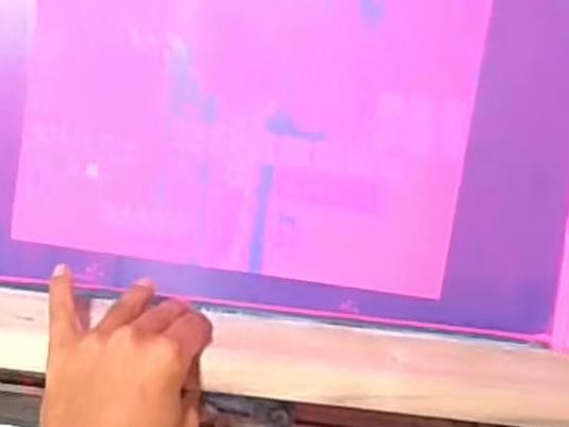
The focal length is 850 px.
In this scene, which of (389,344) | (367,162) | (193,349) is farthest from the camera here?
(367,162)

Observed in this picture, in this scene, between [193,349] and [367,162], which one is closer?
[193,349]

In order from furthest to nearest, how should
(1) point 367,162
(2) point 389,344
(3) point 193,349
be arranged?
(1) point 367,162 > (2) point 389,344 > (3) point 193,349

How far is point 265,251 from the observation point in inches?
24.39

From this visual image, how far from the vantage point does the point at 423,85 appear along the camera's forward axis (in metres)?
0.611

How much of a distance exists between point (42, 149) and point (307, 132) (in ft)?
0.625

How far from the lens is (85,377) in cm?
45.9

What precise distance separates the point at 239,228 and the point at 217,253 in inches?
0.95

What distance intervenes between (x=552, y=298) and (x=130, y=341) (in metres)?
0.322

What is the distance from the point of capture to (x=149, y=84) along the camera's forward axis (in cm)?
60.3

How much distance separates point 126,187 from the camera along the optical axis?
610 millimetres

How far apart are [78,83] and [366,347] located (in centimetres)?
27.1

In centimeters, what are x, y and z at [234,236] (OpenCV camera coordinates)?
(-3.6, 1.7, 61.6)

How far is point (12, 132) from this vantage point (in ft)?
1.960

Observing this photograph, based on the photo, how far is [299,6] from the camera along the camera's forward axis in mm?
601

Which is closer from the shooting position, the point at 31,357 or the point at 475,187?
the point at 31,357

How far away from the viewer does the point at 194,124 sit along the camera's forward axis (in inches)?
23.94

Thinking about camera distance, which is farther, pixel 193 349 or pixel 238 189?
pixel 238 189

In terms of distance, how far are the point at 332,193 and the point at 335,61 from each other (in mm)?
93

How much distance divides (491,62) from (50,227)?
334 millimetres

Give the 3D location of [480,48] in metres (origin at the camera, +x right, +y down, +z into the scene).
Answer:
(0.136, -0.115, 0.610)

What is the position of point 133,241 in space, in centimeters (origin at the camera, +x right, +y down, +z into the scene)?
(-11.0, 2.0, 61.4)

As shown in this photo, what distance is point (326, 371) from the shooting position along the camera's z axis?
0.510m
